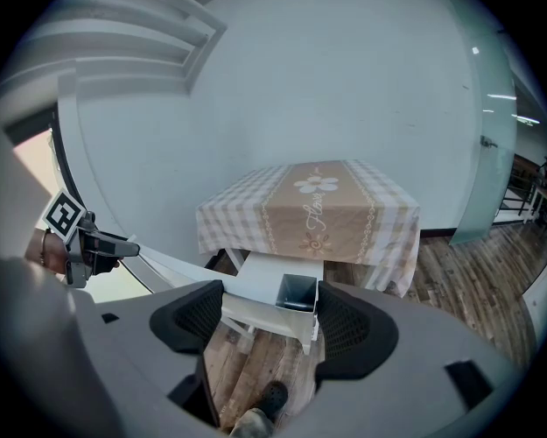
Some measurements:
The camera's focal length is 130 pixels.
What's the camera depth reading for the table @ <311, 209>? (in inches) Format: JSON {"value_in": 14.4}
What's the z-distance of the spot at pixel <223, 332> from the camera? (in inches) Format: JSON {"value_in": 27.5}
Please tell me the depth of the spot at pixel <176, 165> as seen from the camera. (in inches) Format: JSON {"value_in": 32.2}
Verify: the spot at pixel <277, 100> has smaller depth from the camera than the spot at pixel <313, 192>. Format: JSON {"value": false}
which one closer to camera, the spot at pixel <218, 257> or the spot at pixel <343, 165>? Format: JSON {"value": "spot at pixel <343, 165>"}
